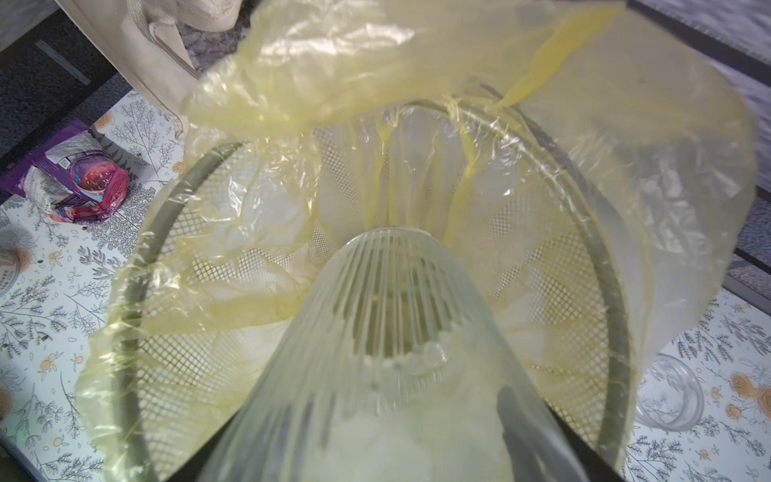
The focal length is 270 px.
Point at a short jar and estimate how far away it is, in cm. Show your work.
Position in the image: (667, 401)
Opposite edges: (663, 430), (680, 360)
Size in pixels = sqrt((680 - 663)^2 + (430 - 360)^2) = 72 px
True size ≈ 9.3 cm
Depth = focal length * true size / size in pixels = 270 * 9.3 / 72 = 34.9 cm
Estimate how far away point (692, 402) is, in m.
0.37
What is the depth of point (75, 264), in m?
0.39
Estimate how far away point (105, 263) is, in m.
0.40
